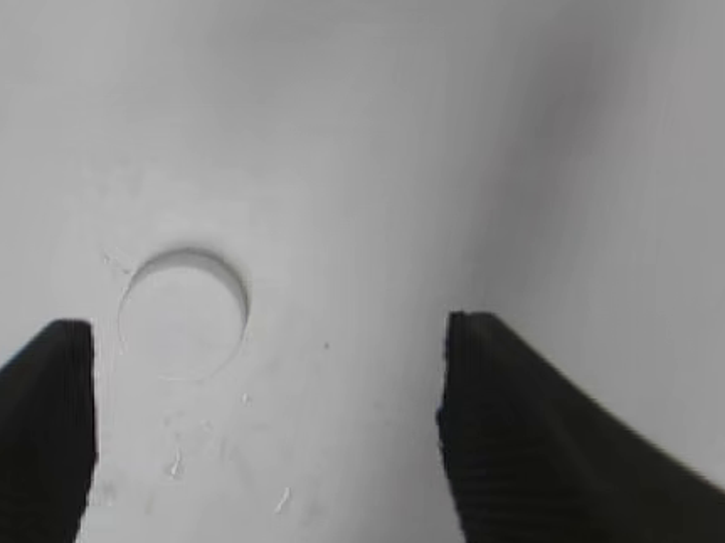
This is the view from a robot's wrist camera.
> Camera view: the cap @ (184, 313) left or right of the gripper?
Left
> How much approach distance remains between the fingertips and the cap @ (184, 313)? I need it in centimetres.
12.2cm
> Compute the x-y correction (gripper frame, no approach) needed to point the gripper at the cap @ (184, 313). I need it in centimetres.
2.6cm to the left; 6.4cm down
